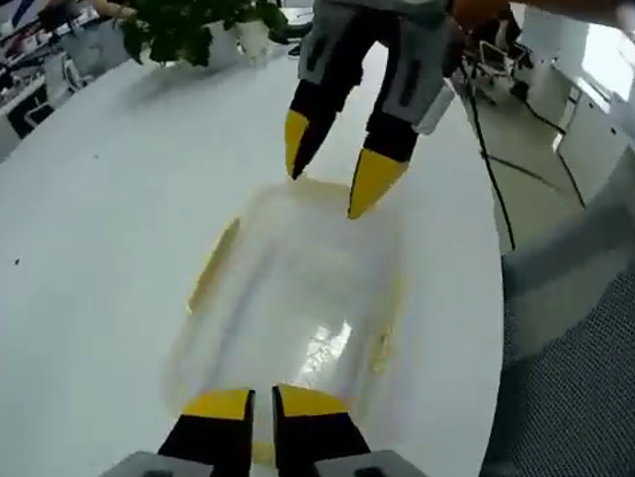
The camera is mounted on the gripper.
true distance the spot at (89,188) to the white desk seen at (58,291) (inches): 7.1
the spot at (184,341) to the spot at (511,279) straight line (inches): 12.9
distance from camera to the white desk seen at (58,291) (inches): 8.6
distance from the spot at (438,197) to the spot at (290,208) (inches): 6.9
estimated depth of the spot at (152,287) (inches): 9.2
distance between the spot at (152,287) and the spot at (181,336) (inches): 2.4
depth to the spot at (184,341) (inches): 8.1
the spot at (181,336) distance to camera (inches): 8.2
